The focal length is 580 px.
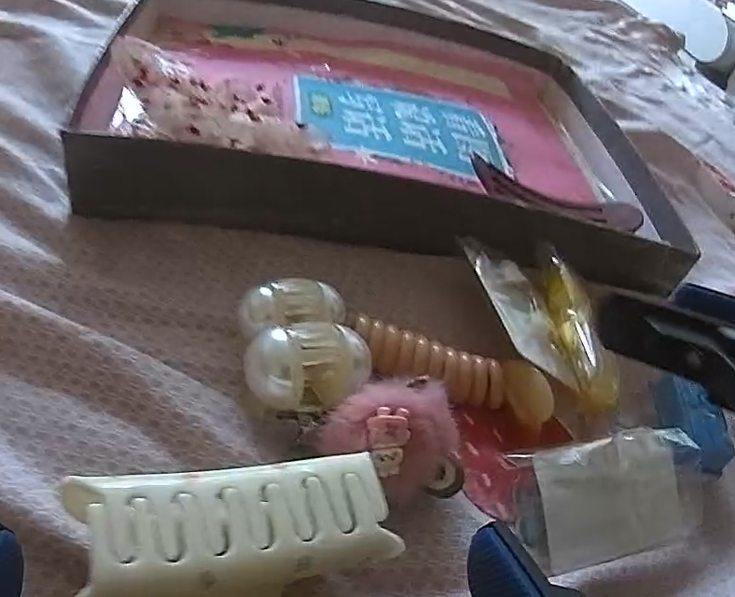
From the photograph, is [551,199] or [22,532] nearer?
[22,532]

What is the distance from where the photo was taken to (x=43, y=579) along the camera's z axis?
11.1 cm

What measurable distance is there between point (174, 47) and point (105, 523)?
316 mm

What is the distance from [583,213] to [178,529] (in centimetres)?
26.3

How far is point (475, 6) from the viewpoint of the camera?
539 millimetres

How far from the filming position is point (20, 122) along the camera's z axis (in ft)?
0.768

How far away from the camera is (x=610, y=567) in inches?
6.22

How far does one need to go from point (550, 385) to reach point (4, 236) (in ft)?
0.664

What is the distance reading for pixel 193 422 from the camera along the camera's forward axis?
153 millimetres

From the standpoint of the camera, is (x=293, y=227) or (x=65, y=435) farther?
(x=293, y=227)

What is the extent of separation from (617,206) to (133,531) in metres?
0.289

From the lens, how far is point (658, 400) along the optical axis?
223mm

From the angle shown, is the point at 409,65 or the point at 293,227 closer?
the point at 293,227

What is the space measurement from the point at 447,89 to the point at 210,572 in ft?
1.160

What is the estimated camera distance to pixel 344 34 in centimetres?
38.7

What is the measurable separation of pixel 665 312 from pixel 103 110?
0.243m

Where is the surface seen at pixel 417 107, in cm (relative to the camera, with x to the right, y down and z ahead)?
(3.4, -11.7, 34.1)

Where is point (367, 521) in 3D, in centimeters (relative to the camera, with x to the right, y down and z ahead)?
(0.1, 4.9, 12.2)

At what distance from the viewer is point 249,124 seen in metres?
0.230

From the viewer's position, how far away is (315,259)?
0.740ft

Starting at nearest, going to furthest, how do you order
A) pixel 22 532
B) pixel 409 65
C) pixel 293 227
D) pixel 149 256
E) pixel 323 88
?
pixel 22 532
pixel 149 256
pixel 293 227
pixel 323 88
pixel 409 65

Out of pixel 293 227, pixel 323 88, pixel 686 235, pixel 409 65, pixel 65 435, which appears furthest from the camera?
pixel 409 65

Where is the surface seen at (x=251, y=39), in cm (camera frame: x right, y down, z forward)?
(-7.0, -17.7, 35.7)
